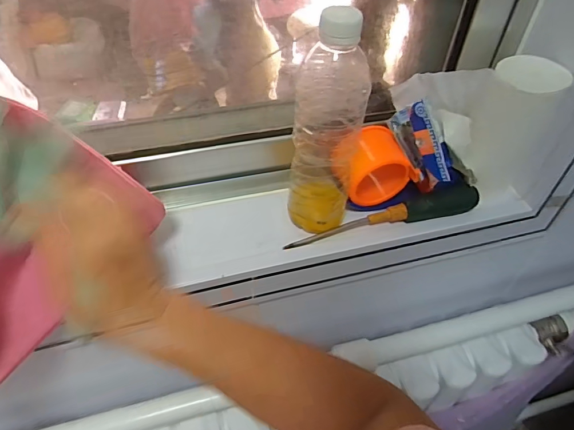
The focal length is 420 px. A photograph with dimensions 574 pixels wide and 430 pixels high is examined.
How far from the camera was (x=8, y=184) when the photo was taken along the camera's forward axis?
295mm

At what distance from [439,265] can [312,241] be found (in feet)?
0.848

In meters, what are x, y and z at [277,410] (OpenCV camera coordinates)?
(-0.008, 0.157, 0.336)

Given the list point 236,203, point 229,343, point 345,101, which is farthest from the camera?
point 236,203

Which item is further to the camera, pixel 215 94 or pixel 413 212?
pixel 215 94

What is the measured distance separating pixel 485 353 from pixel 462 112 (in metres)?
0.357

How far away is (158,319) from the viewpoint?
1.046 ft

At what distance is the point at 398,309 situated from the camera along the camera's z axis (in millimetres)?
653

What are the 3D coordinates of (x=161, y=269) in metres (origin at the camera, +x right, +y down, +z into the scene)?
(-0.124, 0.053, 0.414)

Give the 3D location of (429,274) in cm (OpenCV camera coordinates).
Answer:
(21.3, 8.9, 62.6)

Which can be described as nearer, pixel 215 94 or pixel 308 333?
pixel 308 333

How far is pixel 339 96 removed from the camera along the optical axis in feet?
1.263

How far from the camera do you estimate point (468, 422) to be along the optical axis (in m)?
0.641

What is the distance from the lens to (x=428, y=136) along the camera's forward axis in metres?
0.408

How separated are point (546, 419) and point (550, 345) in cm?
97.3

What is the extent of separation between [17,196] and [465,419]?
2.172 ft

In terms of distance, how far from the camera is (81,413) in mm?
559

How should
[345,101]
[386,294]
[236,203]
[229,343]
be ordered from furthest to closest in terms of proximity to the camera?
1. [386,294]
2. [236,203]
3. [345,101]
4. [229,343]

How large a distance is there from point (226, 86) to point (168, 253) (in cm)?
209.0

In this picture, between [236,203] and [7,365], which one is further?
[236,203]

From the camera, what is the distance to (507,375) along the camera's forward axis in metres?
0.619

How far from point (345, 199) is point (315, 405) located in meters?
0.207

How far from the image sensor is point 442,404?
658 mm
